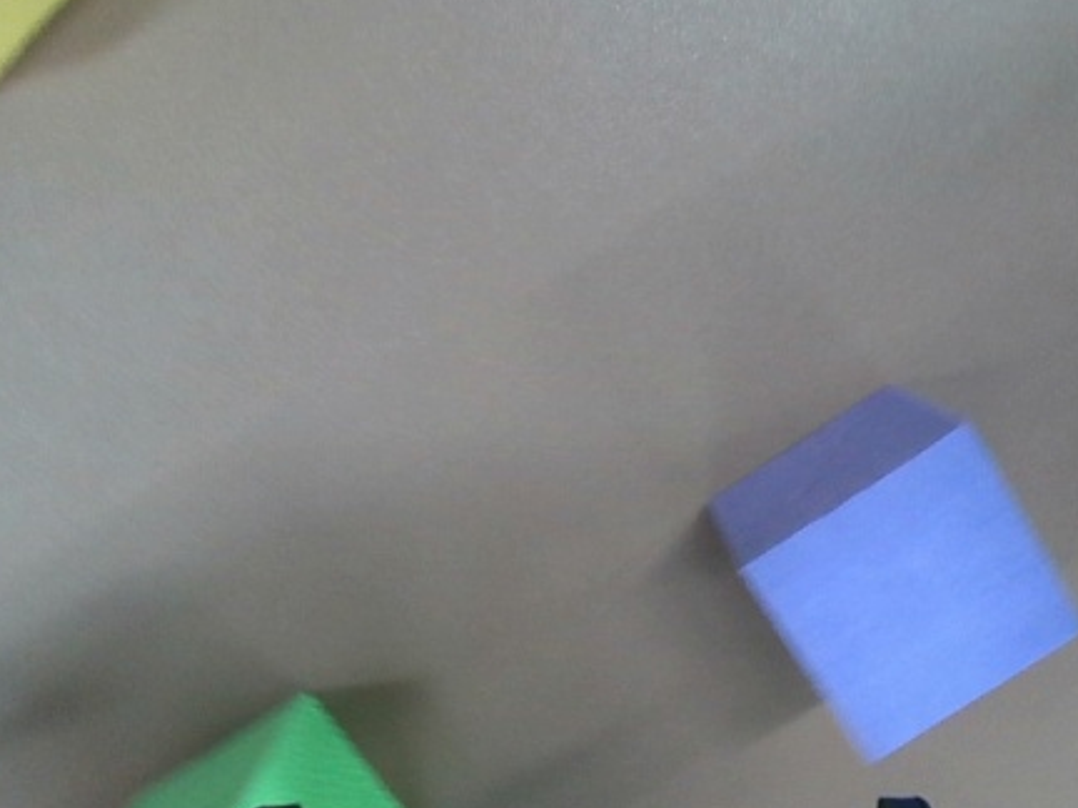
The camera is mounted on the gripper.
Could you figure out which of the green block at (293, 754) and the purple block at (887, 547) is farther away? The green block.
need width of the purple block at (887, 547) 0.061 m.
Straight-line distance, the purple block at (887, 547) to the green block at (293, 754)? 0.161 m.
